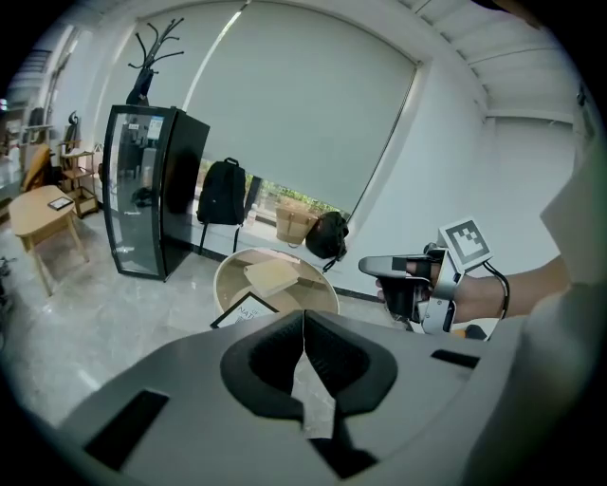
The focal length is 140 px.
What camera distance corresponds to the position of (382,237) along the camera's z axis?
47.47 inches

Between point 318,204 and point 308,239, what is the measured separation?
36.7 centimetres

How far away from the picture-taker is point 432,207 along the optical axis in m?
1.085

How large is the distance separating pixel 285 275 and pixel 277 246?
0.536 meters

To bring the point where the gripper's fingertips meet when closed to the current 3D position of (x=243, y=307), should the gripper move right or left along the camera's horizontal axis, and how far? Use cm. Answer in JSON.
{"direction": "left", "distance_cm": 22.6}

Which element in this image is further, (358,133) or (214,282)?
(358,133)

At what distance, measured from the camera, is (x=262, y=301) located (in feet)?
1.761

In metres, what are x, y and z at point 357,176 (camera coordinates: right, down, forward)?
(0.492, -0.584, 1.189)

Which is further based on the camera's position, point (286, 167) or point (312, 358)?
point (286, 167)

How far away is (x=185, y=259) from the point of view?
105.6 cm

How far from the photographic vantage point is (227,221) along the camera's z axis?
1051 mm

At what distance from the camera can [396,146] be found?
95.2cm

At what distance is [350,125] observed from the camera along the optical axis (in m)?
0.990

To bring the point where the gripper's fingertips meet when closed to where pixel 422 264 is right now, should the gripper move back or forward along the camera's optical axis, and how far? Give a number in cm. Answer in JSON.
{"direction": "forward", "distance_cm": 5.7}

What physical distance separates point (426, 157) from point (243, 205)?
1.595 m

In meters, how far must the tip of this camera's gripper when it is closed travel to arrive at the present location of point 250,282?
0.557

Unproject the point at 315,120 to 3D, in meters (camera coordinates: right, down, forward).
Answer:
(0.102, -0.978, 0.959)

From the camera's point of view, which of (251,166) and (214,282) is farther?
(251,166)

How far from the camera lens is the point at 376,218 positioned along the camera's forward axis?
112.2cm

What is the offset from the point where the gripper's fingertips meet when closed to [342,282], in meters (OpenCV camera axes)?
(0.406, 0.381, 1.310)

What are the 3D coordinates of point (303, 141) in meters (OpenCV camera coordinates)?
(0.010, -0.805, 1.035)

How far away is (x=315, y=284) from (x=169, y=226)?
1.011 m

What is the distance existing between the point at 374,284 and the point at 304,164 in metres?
1.413

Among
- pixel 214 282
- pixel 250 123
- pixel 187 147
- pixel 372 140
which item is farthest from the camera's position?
pixel 372 140

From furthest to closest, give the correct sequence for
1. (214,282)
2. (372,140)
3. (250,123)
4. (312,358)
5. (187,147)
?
(372,140) → (250,123) → (187,147) → (214,282) → (312,358)

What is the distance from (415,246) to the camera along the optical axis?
1.272 meters

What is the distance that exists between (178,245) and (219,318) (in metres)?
0.881
